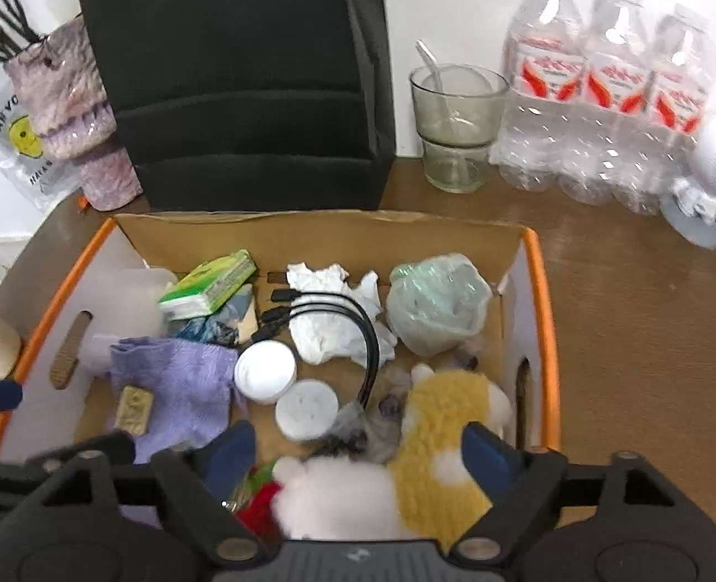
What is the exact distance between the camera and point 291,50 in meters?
0.253

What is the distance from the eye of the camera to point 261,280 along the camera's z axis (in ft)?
1.053

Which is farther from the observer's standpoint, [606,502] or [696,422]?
[696,422]

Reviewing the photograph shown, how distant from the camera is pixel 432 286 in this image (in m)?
0.240

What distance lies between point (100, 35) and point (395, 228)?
0.310m

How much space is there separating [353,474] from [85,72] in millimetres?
428

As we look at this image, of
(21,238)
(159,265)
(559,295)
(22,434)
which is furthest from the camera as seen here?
(21,238)

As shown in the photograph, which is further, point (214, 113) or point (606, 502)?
point (214, 113)

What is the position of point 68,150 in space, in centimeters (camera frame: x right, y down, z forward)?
(-30.6, -15.8, 34.0)

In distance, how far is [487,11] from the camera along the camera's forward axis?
28.8 centimetres

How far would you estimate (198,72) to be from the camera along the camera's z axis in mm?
282

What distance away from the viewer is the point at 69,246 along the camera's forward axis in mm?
406

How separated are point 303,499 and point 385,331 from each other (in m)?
0.117

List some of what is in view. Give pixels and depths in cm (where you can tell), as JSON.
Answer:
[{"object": "black cable", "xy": [372, 349]}, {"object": "black organizer", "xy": [242, 71], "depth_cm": 27.5}, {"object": "glass", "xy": [455, 126]}, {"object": "yellow-and-white plush toy", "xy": [442, 430], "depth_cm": 18.4}, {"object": "green tissue pack", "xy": [212, 284], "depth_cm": 26.9}, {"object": "orange-rimmed cardboard box", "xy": [544, 286], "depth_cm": 20.9}]

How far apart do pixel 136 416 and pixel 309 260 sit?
16.6 cm

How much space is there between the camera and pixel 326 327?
0.264m

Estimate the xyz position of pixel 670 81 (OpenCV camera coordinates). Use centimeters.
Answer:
(26.1, -18.7, 23.9)

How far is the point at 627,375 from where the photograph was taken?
0.244 m
